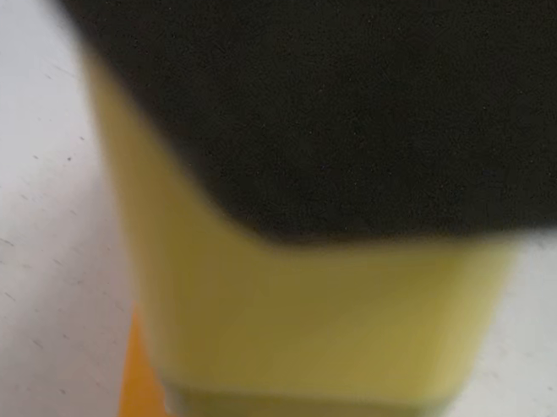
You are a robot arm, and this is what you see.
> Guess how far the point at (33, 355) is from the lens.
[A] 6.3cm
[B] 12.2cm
[B] 12.2cm
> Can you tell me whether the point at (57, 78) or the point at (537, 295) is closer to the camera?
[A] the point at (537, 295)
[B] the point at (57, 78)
[A] the point at (537, 295)
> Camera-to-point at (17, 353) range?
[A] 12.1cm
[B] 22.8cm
[A] 12.1cm
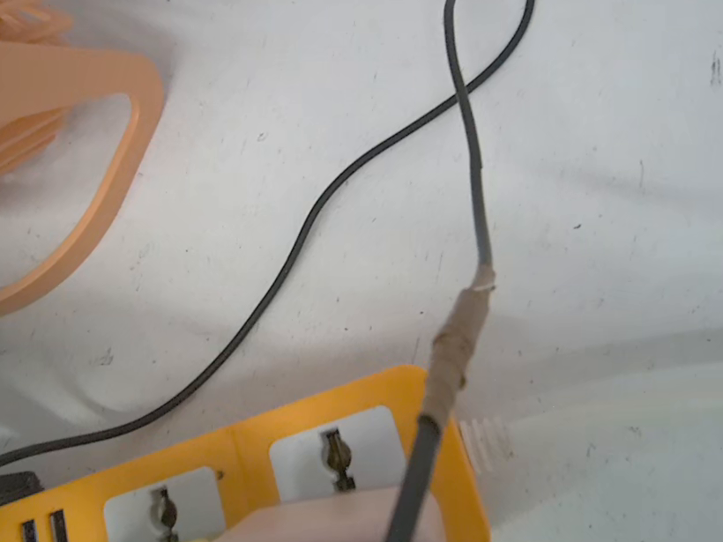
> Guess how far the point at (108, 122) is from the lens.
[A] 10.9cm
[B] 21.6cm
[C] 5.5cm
[B] 21.6cm
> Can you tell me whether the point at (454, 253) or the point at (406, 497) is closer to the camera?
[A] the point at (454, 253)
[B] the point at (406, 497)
[B] the point at (406, 497)
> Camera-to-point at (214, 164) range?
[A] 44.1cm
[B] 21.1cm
[B] 21.1cm
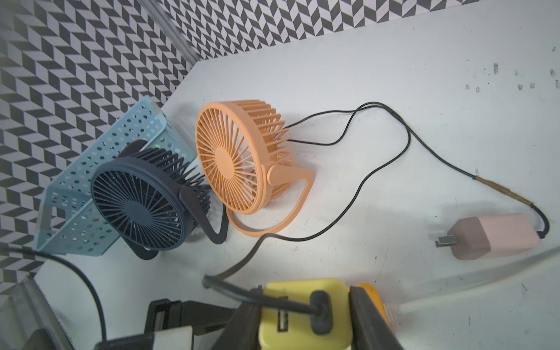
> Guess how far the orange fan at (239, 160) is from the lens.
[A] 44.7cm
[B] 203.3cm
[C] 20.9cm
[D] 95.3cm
[C] 20.9cm
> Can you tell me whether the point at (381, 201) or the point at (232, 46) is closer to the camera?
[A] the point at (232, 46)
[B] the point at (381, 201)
[B] the point at (381, 201)
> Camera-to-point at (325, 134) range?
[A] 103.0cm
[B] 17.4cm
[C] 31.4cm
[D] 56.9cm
[C] 31.4cm
